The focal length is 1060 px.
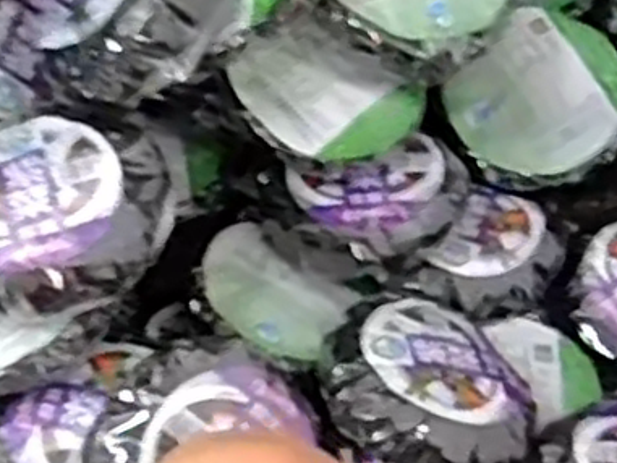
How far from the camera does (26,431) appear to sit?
695 mm

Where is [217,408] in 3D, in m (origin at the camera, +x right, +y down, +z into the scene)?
(-0.057, 0.111, 0.663)

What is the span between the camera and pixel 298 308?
808 mm

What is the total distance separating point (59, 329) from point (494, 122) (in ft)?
1.299

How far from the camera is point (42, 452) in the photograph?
0.689 m

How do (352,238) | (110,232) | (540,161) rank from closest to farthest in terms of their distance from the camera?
(110,232)
(352,238)
(540,161)

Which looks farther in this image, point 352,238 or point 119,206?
point 352,238

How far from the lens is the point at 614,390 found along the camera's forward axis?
32.93 inches

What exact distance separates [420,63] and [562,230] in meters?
0.254

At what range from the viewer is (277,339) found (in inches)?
30.75

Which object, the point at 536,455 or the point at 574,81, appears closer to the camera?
the point at 536,455

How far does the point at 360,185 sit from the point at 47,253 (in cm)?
25.4

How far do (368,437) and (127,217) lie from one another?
0.215 m

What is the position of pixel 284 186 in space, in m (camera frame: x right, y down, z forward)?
(-0.019, -0.034, 0.833)

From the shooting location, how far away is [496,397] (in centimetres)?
72.7

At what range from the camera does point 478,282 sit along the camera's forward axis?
83.5 cm

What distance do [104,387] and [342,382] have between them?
0.162 metres

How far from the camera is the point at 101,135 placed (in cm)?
73.8

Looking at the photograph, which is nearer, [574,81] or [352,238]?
[352,238]

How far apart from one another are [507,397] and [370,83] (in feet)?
0.841

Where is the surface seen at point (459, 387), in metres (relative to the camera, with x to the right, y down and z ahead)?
(0.103, 0.107, 0.722)

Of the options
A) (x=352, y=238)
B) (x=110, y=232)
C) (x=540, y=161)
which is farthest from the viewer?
(x=540, y=161)

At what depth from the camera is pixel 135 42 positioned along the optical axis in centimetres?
68.1
